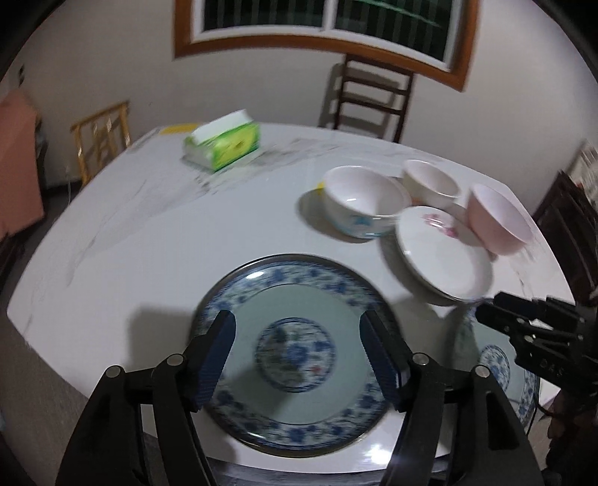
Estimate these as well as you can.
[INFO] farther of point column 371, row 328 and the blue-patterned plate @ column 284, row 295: blue-patterned plate @ column 284, row 295
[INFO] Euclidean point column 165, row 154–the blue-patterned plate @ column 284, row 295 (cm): 45.6
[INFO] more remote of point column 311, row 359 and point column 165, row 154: point column 165, row 154
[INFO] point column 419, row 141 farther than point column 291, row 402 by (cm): 89.4
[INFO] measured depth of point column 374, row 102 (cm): 94.4
